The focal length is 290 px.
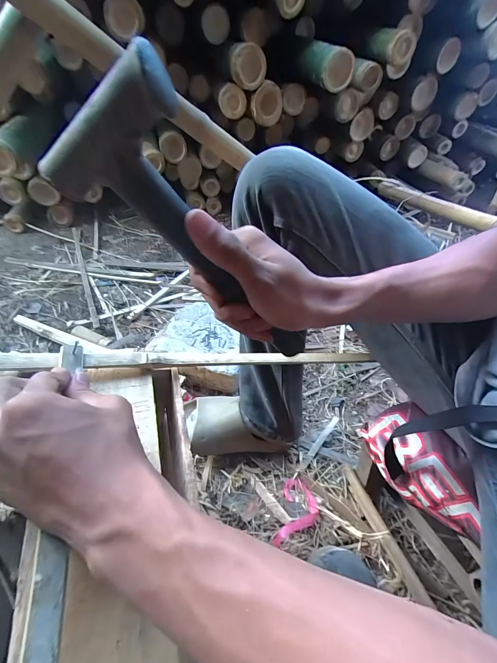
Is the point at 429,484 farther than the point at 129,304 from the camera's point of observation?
No

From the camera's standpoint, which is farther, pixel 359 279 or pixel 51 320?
pixel 51 320

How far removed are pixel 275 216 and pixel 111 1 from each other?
0.82m

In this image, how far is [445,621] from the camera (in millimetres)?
130

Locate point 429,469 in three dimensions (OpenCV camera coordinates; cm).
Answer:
(23.5, 17.9, 38.1)

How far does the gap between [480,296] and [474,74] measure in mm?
1301

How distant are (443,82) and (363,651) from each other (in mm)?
1565

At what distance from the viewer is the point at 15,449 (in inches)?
6.67

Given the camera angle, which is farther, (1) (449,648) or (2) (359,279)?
(2) (359,279)

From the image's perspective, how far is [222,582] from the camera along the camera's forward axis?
136mm

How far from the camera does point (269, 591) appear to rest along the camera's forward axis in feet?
0.44

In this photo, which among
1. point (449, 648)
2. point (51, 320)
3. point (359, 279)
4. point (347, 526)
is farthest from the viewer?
point (51, 320)

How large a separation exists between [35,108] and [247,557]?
1335 mm

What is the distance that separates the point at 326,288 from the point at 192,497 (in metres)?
0.21

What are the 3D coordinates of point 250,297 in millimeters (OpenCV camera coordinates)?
(1, -24, 210)

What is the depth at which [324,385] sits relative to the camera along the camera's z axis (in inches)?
29.25

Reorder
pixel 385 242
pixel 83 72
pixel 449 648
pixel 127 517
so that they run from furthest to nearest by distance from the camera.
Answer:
1. pixel 83 72
2. pixel 385 242
3. pixel 127 517
4. pixel 449 648

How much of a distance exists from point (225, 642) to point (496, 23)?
1522 mm

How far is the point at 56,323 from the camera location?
2.571ft

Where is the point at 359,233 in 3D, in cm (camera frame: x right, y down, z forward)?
(12.8, -11.2, 33.7)

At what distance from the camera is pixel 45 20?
1.469 ft

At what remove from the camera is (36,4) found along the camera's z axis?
1.413 ft

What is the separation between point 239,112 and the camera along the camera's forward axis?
0.94 m
